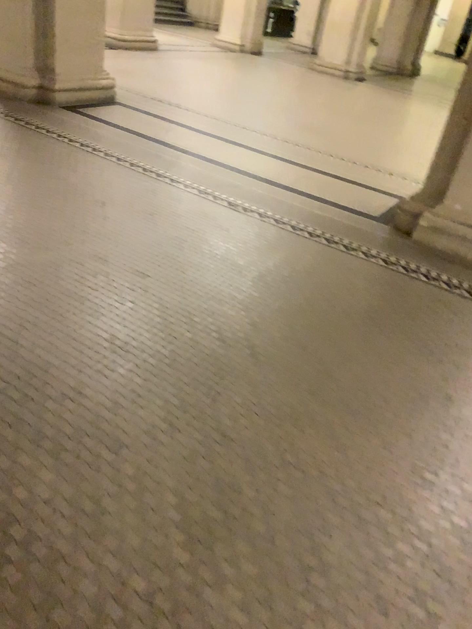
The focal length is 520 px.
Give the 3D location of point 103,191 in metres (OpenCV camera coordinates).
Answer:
(-0.82, -0.72, 3.25)

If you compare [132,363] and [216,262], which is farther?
[216,262]

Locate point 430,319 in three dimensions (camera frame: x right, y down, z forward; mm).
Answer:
(967, 58, 2590)

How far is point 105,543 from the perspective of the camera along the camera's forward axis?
1.28m

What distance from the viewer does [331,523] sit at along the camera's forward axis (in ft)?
4.75

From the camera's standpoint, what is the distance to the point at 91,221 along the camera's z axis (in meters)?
2.86

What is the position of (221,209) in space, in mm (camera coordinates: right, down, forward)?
(-89, -635, 3354)

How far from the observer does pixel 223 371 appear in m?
1.95

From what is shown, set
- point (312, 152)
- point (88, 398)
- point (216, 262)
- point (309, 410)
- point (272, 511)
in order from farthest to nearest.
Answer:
point (312, 152) > point (216, 262) > point (309, 410) > point (88, 398) > point (272, 511)

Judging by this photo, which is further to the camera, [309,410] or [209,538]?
[309,410]

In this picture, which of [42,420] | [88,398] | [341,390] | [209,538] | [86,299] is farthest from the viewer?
[86,299]

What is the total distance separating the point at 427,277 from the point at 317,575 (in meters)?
2.10

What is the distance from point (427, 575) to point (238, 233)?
2099 mm

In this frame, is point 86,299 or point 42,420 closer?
point 42,420

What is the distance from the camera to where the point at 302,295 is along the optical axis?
256cm

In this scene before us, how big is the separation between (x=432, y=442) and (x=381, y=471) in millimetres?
284

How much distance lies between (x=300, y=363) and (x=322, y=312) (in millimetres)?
457

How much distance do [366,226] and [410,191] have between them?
3.80 ft

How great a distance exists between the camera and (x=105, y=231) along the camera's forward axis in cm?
278

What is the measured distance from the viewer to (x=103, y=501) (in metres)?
1.38

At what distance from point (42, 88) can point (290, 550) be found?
16.0ft

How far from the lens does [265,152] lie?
4699 millimetres

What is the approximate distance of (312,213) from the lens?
3.56 meters
